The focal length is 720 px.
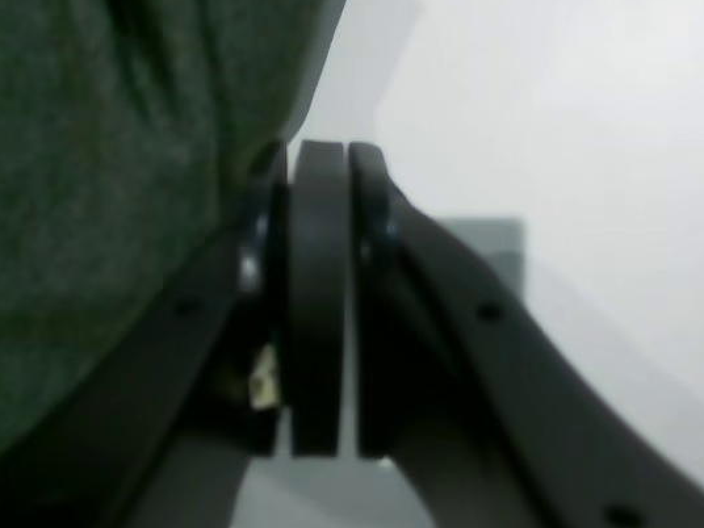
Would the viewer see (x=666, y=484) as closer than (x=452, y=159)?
Yes

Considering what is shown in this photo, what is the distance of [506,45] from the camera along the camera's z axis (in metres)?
0.148

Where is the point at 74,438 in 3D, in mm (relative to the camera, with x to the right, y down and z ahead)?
(-25, 16, 64)

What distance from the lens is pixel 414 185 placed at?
0.158 metres

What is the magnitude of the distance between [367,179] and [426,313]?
27 mm

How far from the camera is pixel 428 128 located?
0.155 meters

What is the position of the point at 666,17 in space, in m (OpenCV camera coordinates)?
(0.060, -0.047, 0.138)

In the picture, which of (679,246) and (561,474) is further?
(679,246)

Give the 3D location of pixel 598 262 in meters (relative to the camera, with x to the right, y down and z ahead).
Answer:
(0.051, 0.000, 0.150)

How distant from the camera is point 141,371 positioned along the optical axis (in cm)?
7.3

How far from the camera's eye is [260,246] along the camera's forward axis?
0.093 meters

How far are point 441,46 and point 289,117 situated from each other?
35 millimetres

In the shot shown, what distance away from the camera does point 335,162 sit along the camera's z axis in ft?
0.352

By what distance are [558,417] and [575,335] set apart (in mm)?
91

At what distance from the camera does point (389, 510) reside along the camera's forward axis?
6.84 inches

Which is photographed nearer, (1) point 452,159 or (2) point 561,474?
(2) point 561,474

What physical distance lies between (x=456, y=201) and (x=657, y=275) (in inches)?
1.69

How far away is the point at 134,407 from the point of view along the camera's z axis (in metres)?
0.068

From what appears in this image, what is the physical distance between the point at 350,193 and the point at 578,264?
0.069 metres

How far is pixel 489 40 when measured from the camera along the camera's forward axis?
14.8 cm

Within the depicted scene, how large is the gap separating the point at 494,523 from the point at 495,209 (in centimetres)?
9.4
